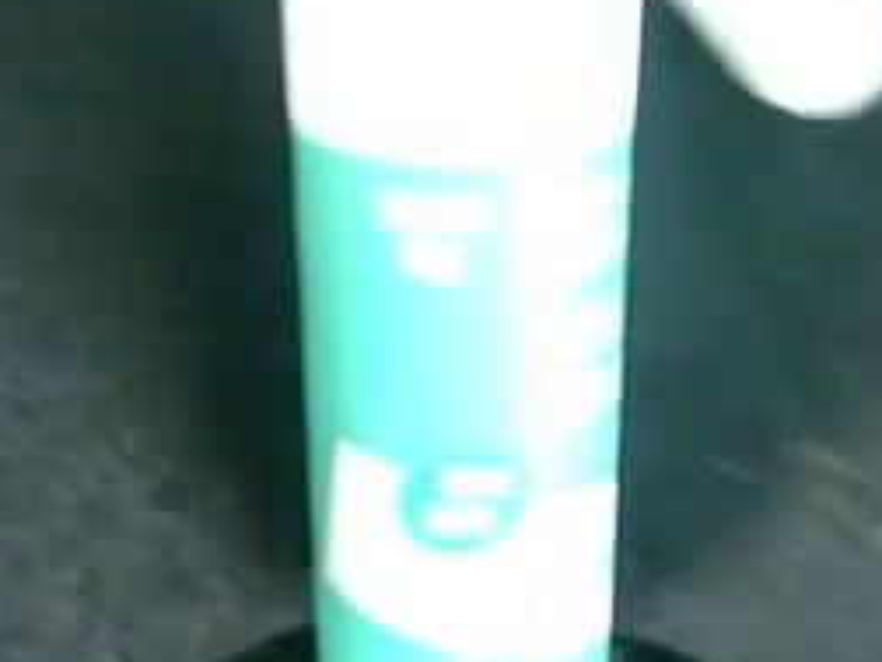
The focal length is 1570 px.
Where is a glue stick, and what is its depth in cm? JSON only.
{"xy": [460, 8], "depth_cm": 10.0}
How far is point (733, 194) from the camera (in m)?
0.127
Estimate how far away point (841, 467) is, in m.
0.138
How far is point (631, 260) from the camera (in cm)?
12.9
